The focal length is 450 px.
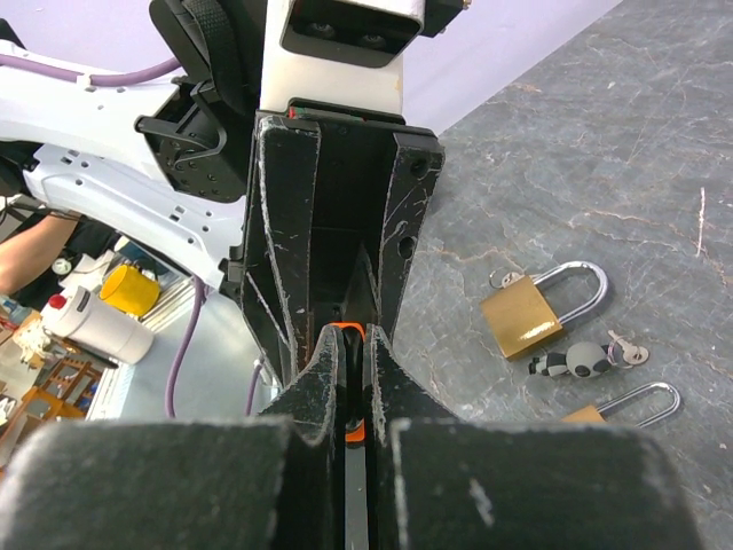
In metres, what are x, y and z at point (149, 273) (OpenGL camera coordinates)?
(-0.485, 0.006, -1.004)

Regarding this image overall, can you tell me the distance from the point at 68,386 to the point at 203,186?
2.672 meters

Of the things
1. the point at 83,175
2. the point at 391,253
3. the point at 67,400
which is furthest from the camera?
the point at 67,400

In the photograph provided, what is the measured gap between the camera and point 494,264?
0.442 metres

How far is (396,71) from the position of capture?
0.583 ft

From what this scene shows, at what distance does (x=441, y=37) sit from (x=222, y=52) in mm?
527

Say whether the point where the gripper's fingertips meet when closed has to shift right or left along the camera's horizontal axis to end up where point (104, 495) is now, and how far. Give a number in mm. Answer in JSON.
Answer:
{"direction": "left", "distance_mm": 16}

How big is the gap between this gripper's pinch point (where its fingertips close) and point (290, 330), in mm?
36

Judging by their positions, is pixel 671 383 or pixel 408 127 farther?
pixel 671 383

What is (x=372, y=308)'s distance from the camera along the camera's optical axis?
18.5cm

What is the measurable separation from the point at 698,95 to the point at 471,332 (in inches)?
12.09

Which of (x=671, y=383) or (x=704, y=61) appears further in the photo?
(x=704, y=61)

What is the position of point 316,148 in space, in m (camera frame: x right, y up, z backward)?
(-0.017, 0.046, -0.161)

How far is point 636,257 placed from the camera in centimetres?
35.4

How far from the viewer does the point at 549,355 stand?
331mm

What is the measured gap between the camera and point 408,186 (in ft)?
0.585

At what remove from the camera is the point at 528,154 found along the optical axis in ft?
1.678

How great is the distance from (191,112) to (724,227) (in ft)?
1.263

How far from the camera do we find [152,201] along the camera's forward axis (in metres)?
0.416

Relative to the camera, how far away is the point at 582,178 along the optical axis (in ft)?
1.439

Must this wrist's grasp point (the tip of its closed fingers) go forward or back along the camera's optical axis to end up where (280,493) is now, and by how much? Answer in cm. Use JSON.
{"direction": "back", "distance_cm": 11.6}

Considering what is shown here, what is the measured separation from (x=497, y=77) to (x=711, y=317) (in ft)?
1.609

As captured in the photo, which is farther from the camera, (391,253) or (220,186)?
(220,186)

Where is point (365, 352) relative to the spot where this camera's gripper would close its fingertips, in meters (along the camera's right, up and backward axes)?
(0.002, 0.001, 0.032)

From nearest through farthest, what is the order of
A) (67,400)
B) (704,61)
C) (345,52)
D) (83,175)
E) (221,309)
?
(345,52)
(83,175)
(704,61)
(221,309)
(67,400)

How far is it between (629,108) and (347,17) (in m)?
0.431

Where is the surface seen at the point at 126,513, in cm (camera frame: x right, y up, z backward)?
(-1.6, -1.6, -3.1)
